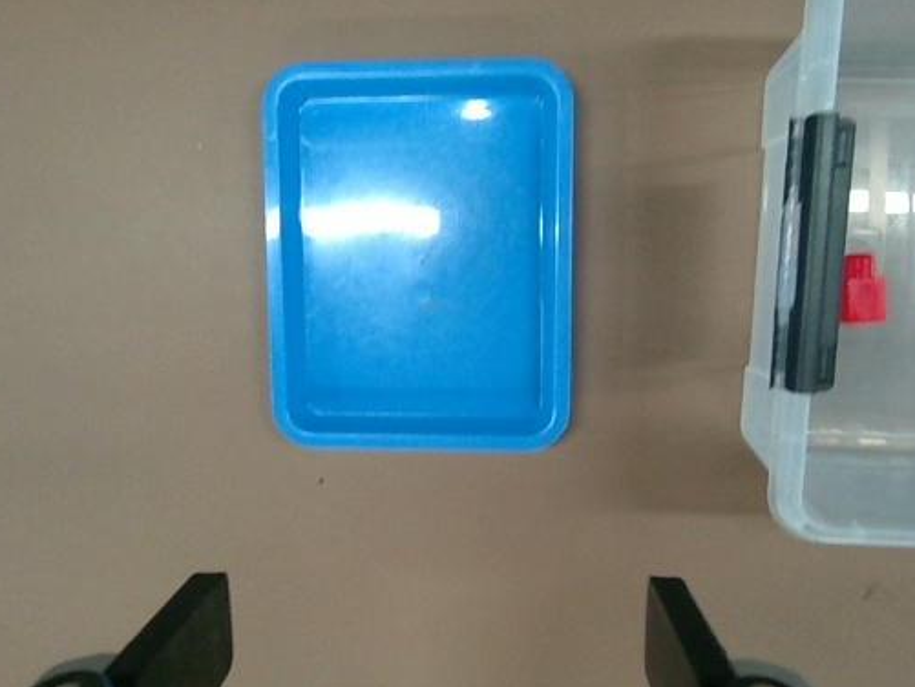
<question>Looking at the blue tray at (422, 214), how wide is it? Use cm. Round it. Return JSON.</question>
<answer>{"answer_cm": 26}</answer>
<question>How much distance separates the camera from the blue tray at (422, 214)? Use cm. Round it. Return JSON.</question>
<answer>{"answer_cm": 63}</answer>
